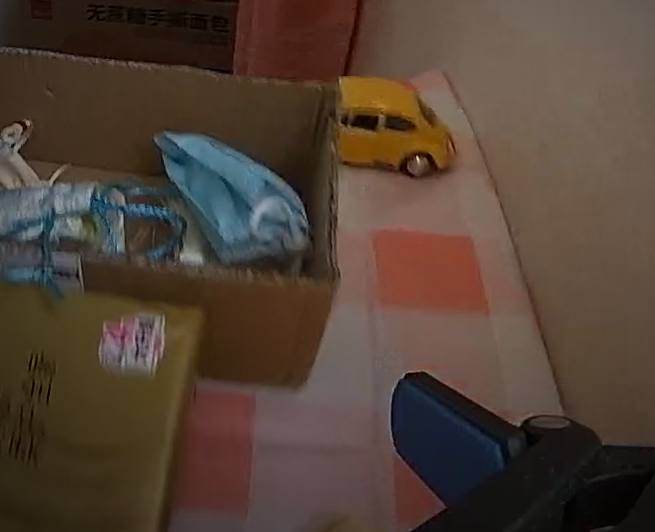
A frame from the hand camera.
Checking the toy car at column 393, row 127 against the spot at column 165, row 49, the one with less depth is the toy car at column 393, row 127.
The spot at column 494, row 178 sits 444mm from the camera.
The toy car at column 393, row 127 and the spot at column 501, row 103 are 78mm apart.
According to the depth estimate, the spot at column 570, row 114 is 353mm from the camera.
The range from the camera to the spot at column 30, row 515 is 181mm.
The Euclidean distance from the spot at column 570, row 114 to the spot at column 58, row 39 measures 878mm.
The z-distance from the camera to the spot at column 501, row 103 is 442mm.
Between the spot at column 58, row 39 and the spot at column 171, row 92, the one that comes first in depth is the spot at column 171, row 92.
